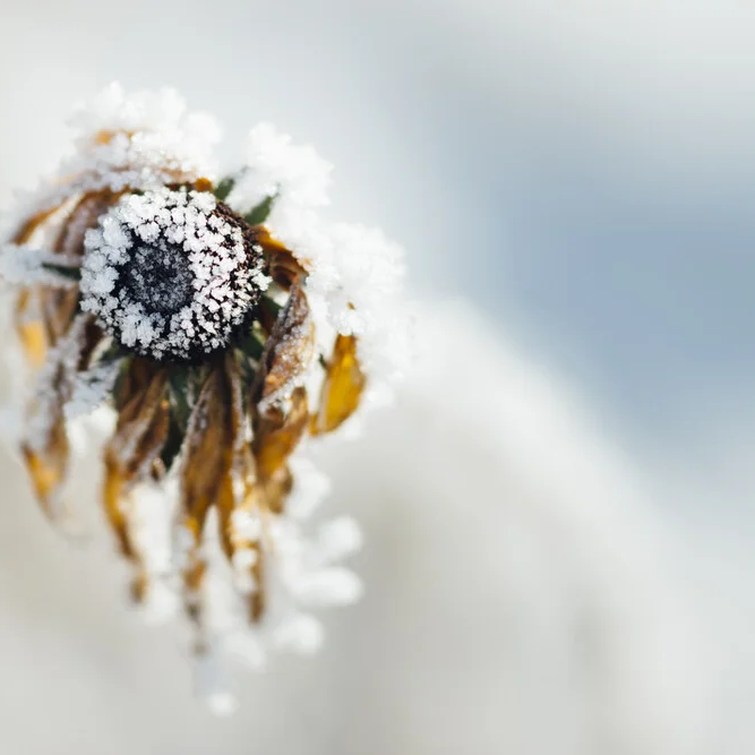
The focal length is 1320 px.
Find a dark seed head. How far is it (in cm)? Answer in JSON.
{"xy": [171, 273], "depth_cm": 10.9}
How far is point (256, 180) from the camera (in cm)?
11.5
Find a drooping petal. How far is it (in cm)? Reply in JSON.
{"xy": [203, 475], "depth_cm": 12.2}
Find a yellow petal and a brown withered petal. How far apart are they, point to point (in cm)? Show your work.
Yellow petal: pixel (134, 453), depth ≈ 12.3 cm
Brown withered petal: pixel (239, 489), depth ≈ 12.4 cm
Gap in the image plane ≈ 1.0 cm
Depth gap = 12.4 - 12.3 = 0.1 cm
Total distance = √(gap in the image plane² + depth gap²) = √(1.0² + 0.1²) = 1.0 cm
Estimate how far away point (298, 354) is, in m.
0.113
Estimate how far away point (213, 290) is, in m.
0.109
